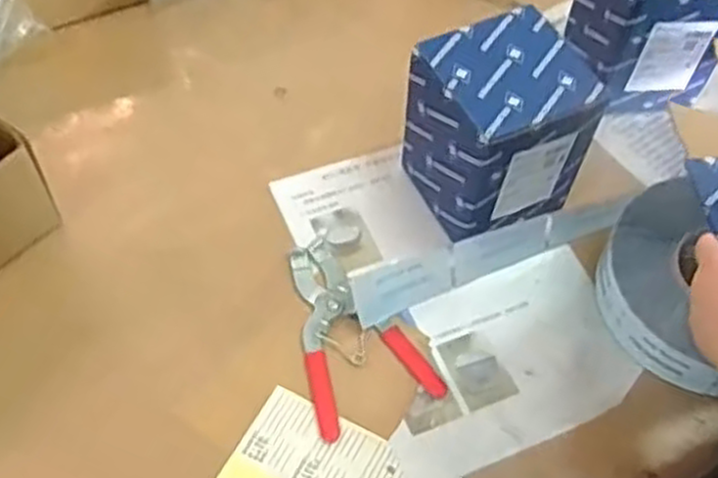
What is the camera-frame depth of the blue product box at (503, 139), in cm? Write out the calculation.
Edge pixels: (500, 13), (500, 229)
Real span across the view ≈ 16.9 cm
Apparent span = 229 − 13 = 216 px
Focal length ≈ 780 px
Distance = focal length × real span / apparent span = 780 × 16.9 / 216 = 61.0 cm
